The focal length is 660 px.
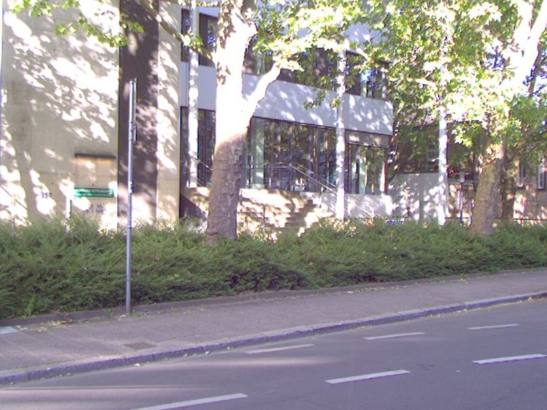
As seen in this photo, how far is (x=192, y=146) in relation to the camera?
21323 millimetres

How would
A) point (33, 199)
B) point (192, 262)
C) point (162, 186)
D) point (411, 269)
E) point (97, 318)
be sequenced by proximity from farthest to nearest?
point (162, 186) → point (33, 199) → point (411, 269) → point (192, 262) → point (97, 318)

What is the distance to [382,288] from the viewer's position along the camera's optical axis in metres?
12.9

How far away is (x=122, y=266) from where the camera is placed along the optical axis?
9.48 metres

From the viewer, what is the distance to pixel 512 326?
9.54 meters

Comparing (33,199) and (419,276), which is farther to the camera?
(33,199)

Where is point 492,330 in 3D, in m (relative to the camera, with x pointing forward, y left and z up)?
(9.21, -2.95, -1.65)

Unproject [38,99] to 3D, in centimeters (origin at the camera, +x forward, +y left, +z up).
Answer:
(1660, 608, 264)

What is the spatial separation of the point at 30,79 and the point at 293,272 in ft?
29.8

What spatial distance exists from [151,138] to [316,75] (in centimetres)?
506

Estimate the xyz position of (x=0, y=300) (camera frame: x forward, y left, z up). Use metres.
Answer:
(8.18, 3.49, -1.19)

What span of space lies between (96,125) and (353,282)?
877 centimetres

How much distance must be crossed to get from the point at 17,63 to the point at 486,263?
12556mm

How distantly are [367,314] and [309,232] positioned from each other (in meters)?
4.67

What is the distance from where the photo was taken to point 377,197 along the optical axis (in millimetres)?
34505

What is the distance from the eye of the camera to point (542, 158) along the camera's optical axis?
161ft

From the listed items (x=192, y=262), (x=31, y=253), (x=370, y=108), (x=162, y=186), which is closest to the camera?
(x=31, y=253)

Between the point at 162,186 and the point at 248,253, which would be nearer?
the point at 248,253

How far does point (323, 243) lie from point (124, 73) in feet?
27.4

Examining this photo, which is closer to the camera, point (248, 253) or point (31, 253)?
point (31, 253)

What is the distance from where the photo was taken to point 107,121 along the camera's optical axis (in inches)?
710

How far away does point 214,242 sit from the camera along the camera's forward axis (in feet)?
36.1

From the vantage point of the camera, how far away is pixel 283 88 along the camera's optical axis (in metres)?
29.7
